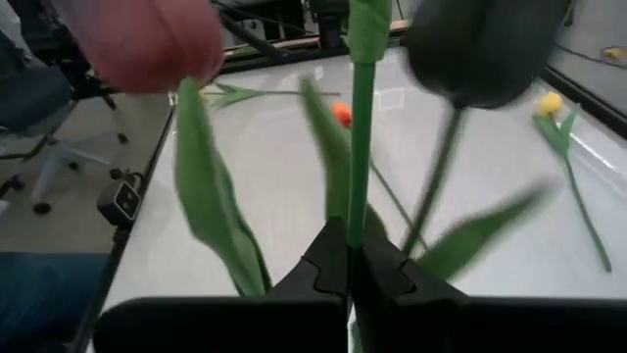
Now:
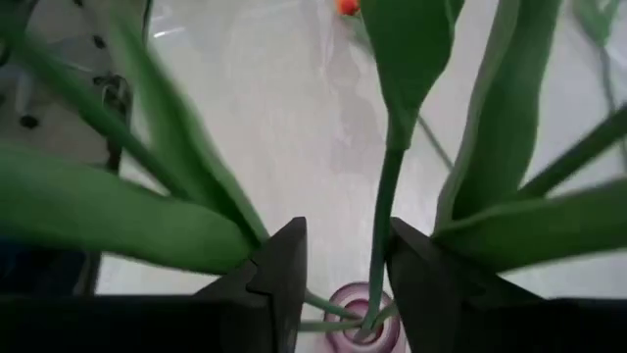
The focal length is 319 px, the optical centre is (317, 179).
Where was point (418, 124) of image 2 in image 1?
[406, 222]
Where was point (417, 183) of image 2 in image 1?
hidden
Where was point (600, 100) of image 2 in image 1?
[571, 203]
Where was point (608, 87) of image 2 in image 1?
[577, 191]
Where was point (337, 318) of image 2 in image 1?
out of view
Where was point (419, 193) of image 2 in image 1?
hidden
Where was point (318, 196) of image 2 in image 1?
hidden
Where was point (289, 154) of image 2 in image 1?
[284, 249]
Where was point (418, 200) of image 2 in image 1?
hidden
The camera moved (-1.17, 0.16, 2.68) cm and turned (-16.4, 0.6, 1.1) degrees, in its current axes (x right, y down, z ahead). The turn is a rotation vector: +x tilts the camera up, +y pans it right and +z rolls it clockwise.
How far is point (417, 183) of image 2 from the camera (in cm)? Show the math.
Same point in image 1: hidden, so can't triangulate
Depth by eye ≈ 33.6 cm
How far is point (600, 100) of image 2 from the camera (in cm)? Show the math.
Same point in image 1: (571, 203)
Lens distortion: small
Without the rotation = (571, 203) rotated by (16.4, -0.6, -1.1) degrees = (571, 106)
Shift in x = 571 − 600 = -29 px
Pixels from centre = 571 − 317 = 254 px
Depth = (focal length × move right − pixels from centre × move ahead) ÷ shift = (319 × (-1.17) − 254 × 2.68) ÷ (-29) = (-373.23 − 680.72) ÷ (-29) = -1053.95 ÷ (-29) = 36.3 cm
